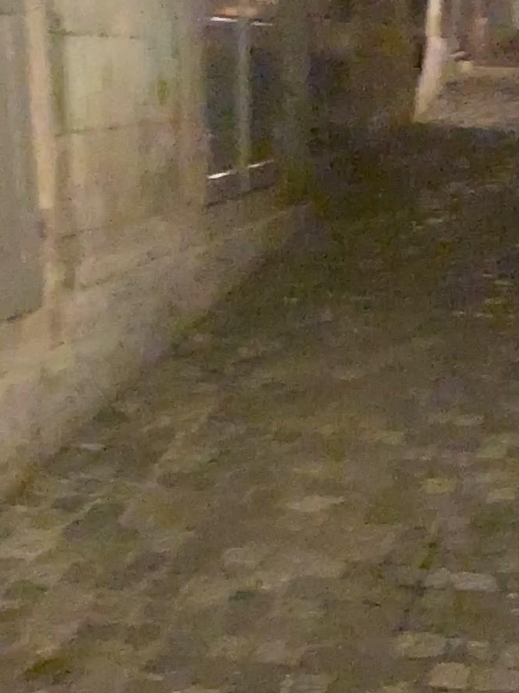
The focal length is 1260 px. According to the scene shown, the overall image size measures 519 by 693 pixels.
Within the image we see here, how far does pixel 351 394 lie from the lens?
4205 mm

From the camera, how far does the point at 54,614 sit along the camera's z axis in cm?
283

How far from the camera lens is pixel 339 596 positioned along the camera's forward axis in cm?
291

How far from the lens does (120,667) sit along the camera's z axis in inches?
103

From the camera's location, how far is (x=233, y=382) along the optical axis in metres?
4.32

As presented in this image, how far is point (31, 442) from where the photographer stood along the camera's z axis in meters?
3.67

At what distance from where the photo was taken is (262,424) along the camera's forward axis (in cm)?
396

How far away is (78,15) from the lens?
392cm

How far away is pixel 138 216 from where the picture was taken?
14.8ft
